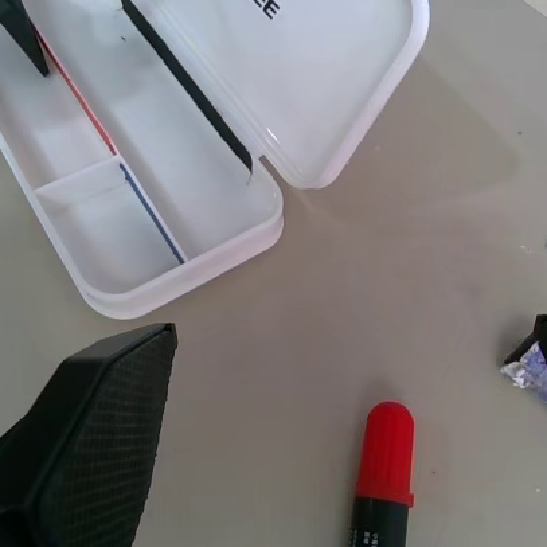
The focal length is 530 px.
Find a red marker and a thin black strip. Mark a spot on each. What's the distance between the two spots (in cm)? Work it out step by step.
Red marker: at (385, 500), depth ≈ 17.5 cm
Thin black strip: at (140, 20), depth ≈ 26.0 cm
Difference across the image ≈ 23.1 cm
Depth difference = 26.0 − 17.5 = 8.5 cm
Straight-line distance = √(difference across the image² + depth difference²) = √(23.1² + 8.5²) = 24.6 cm
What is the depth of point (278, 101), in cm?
21.3
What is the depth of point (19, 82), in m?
0.25
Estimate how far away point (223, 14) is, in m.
0.23
